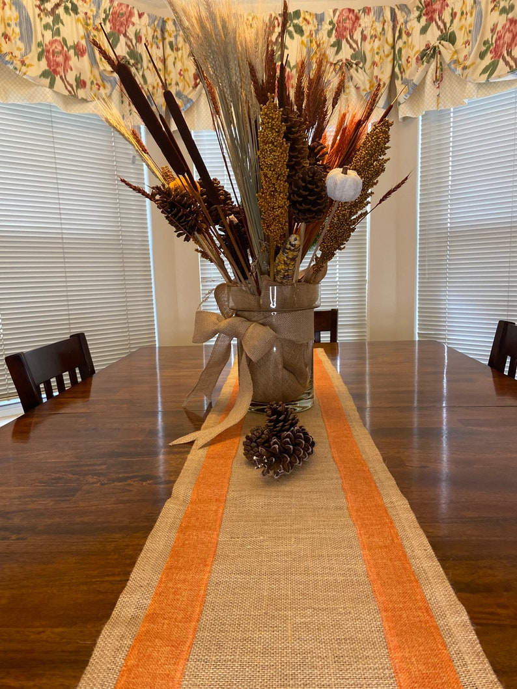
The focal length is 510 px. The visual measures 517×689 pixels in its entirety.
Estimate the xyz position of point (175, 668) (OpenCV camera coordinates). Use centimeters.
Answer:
(-5, 21, 33)

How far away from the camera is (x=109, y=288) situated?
9.22 feet

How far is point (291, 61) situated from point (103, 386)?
7.34 ft

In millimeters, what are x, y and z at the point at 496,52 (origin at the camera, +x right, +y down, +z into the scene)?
(1095, -1345, 2340)

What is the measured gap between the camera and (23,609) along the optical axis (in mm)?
402

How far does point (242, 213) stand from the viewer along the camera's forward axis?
849 millimetres

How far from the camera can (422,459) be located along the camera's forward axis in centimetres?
70

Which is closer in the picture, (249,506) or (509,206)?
(249,506)

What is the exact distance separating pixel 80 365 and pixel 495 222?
2.25m

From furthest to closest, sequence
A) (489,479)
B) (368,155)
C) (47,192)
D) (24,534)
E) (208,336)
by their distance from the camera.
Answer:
(47,192), (208,336), (368,155), (489,479), (24,534)

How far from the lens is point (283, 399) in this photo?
893mm

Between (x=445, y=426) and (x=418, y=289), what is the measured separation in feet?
7.50

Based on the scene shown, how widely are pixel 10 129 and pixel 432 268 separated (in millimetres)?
2285

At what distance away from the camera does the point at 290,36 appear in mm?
2703

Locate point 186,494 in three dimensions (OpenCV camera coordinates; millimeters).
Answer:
(-84, 175, 594)

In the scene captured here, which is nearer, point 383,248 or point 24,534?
point 24,534

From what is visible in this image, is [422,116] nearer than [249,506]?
No

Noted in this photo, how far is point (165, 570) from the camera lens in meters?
0.44

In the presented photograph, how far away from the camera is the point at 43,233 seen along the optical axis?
99.7 inches

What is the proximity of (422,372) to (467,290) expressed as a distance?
5.62 ft

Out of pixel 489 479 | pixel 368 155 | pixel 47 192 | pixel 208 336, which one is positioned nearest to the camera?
pixel 489 479

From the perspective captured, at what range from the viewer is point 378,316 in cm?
305

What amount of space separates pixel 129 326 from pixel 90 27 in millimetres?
1479
